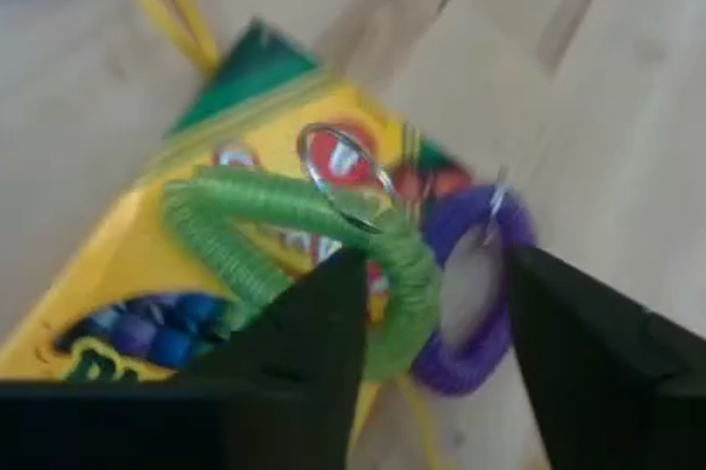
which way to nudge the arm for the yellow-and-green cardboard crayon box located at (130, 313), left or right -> Left.
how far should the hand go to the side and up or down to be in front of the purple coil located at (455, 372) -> Right: 0.7 centimeters, then down: 4.2 centimeters.
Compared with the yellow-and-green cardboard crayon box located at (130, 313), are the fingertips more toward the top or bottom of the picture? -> Top.
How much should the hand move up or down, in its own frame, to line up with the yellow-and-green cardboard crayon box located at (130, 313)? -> Down: 1.0 centimeters.
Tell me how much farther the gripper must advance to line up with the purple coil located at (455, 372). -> Around 1.8 centimeters.
